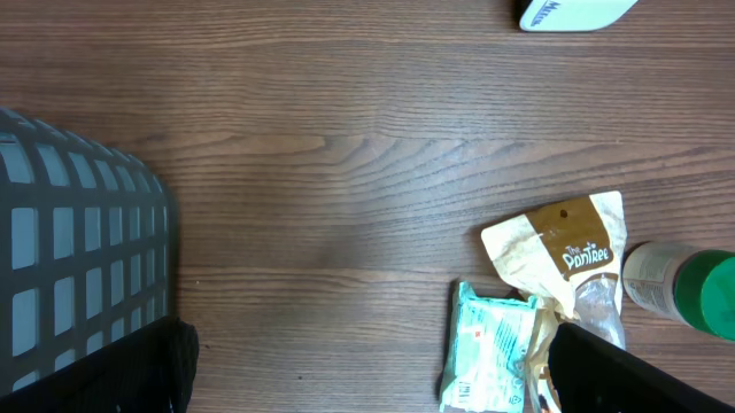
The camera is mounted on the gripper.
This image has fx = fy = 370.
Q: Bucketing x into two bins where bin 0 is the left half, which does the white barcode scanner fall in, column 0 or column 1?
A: column 1
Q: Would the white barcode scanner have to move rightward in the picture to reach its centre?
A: no
